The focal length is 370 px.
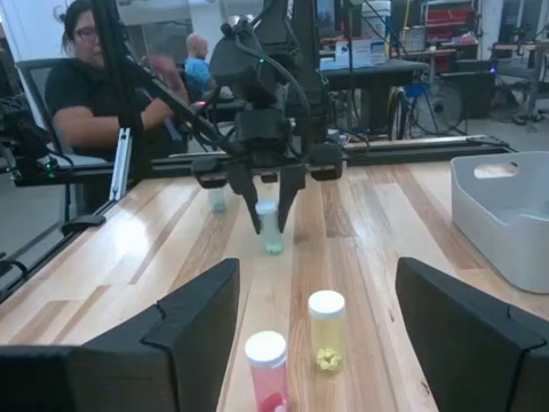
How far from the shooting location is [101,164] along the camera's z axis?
78.9 cm

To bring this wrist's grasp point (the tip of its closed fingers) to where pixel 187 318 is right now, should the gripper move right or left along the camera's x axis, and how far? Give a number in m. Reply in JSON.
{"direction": "left", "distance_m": 0.029}

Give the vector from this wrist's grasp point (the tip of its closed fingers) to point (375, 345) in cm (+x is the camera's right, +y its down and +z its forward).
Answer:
(7.2, 9.8, 20.0)

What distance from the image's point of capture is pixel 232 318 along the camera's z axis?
0.310 feet

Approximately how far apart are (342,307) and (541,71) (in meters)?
4.493

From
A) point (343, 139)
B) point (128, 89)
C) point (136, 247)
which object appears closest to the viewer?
point (136, 247)

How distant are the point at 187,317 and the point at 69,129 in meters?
0.883

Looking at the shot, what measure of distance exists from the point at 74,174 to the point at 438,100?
3451 millimetres

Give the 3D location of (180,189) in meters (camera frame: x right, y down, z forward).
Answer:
(-0.174, -0.031, 0.691)

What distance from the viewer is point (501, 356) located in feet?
0.199

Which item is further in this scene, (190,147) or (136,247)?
(190,147)

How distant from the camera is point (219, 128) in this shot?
75.8 cm

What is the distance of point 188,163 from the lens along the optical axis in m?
0.775

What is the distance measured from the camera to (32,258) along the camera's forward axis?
1.644ft

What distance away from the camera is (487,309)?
0.070 m

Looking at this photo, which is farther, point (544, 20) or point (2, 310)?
point (544, 20)

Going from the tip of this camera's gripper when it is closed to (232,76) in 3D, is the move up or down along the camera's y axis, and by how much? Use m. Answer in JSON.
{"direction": "up", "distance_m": 0.161}

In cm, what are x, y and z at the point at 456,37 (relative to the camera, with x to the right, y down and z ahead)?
(190.2, -175.8, 379.3)

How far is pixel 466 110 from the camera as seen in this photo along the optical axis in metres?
3.499

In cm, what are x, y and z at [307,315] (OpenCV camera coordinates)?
(3.1, 10.4, 35.1)

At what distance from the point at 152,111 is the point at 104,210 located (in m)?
0.233

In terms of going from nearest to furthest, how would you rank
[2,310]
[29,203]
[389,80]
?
[2,310] < [389,80] < [29,203]

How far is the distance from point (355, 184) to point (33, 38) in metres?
3.805

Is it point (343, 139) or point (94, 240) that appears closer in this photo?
point (94, 240)

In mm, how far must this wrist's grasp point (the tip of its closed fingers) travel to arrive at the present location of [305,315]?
257

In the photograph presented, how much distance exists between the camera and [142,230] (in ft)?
1.798

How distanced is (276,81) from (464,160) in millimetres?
261
